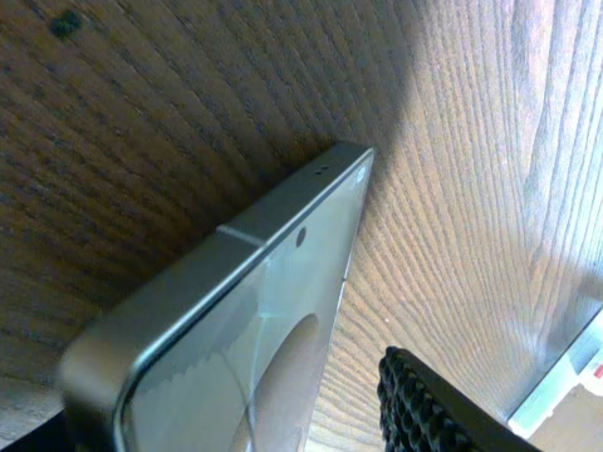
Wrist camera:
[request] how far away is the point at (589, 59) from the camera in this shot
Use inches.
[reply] About 6.4 in from the camera.
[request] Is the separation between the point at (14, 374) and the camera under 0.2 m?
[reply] Yes
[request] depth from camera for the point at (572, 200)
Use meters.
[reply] 0.239 m from the camera.
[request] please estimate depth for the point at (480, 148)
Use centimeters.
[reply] Depth: 14.3 cm.
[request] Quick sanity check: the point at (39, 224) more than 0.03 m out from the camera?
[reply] Yes
